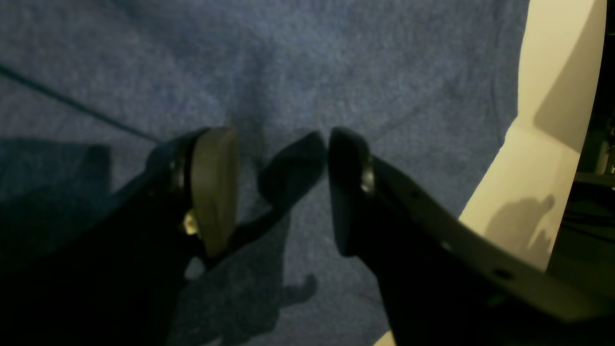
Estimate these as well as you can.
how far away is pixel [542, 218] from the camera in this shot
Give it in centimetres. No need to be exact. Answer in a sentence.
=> From where the picture was taken, pixel [542, 218] is about 33 centimeters away.
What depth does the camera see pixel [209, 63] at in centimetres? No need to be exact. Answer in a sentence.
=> From where the picture was taken, pixel [209, 63] is about 11 centimeters away.
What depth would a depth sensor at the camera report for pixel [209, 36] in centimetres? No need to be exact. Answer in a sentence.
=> The distance between the lens and pixel [209, 36] is 10 centimeters.
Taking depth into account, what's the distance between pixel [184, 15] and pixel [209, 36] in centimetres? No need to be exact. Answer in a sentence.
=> Pixel [209, 36] lies at a distance from pixel [184, 15] of about 1 centimeter.
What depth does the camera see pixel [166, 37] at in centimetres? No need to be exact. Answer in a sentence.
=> Looking through the camera, pixel [166, 37] is about 10 centimeters away.
